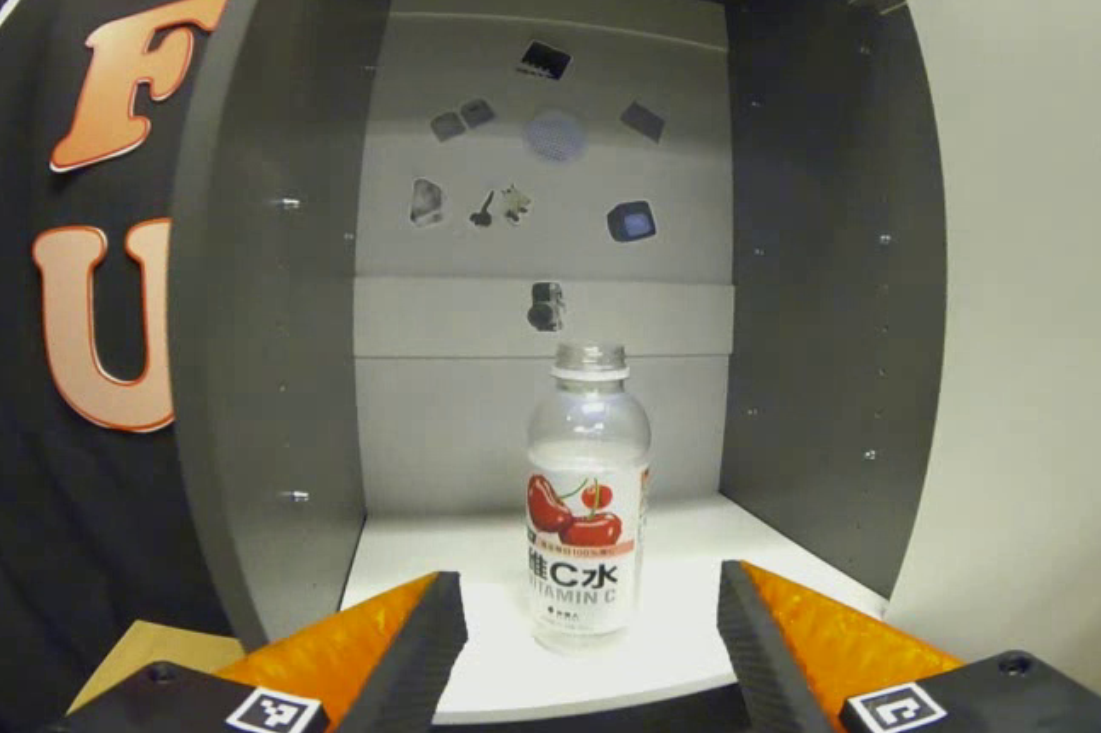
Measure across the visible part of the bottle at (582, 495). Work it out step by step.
Actual size ≈ 5.9 cm
Edges: (525, 494), (646, 498)
Size in the image = √((646 − 525)² + (498 − 494)²) = 121 px
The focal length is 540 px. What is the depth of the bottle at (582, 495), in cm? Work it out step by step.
Distance = focal length × actual size ÷ size in the image = 540 × 5.9 ÷ 121 = 26.3 cm
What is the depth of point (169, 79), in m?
0.496
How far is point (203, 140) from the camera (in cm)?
13.4
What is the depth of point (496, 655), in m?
0.248
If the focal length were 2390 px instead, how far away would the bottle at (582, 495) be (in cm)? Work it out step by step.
Distance = focal length × actual size ÷ size in the image = 2390 × 5.9 ÷ 121 = 116.5 cm
